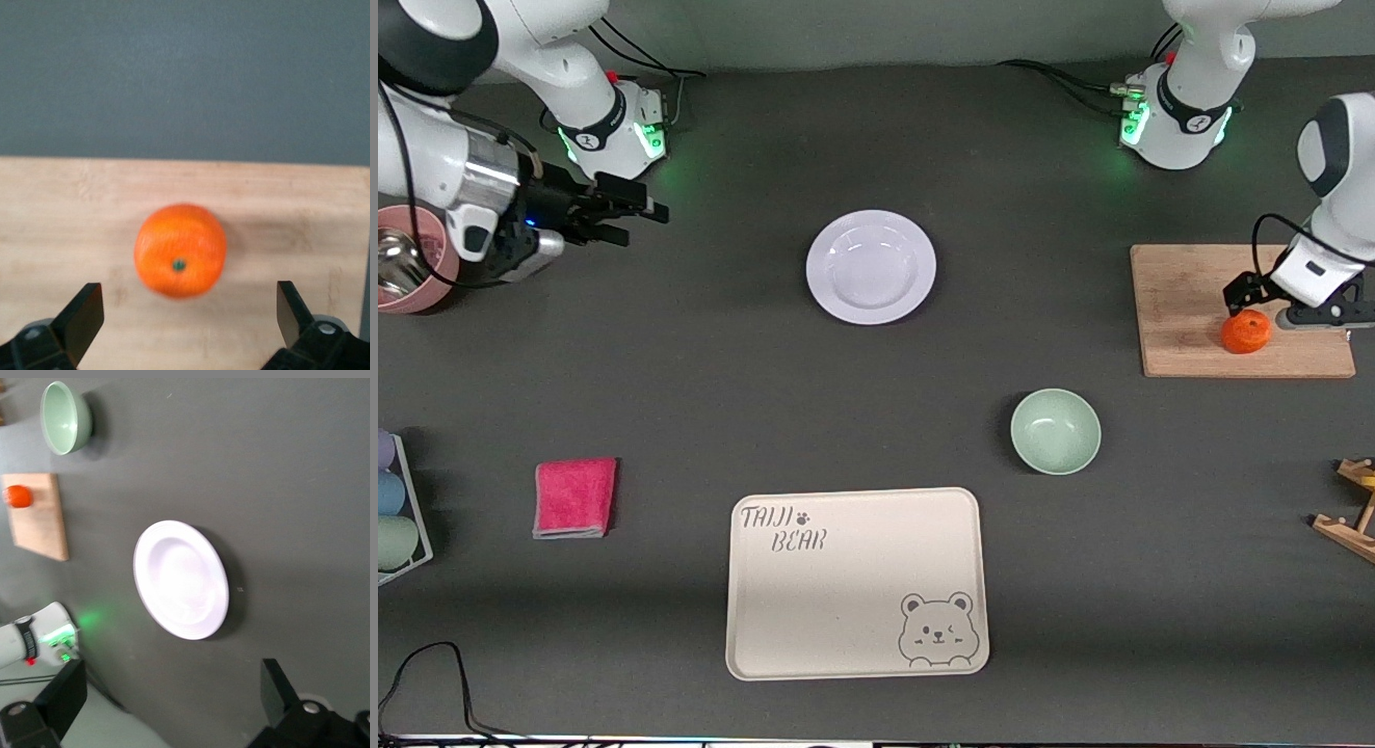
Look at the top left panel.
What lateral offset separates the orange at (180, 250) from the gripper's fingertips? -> 0.009 meters left
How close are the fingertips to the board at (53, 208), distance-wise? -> 0.157 meters
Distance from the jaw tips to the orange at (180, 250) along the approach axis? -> 0.035 meters
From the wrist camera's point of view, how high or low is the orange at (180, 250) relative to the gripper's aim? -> 0.018 meters up
